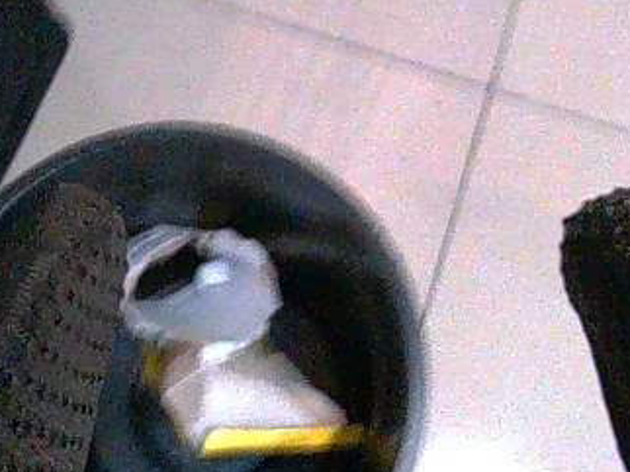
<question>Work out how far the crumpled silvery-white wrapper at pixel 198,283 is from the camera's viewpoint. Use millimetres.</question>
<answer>496 millimetres</answer>
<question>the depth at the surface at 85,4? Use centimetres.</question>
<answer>72.2 centimetres</answer>
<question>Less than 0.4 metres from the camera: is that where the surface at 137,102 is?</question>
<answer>no</answer>
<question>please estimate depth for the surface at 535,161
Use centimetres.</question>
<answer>69.5 centimetres</answer>
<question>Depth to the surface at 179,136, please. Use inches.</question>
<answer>18.0 inches</answer>
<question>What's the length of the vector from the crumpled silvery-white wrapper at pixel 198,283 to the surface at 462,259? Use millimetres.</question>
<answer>266 millimetres</answer>
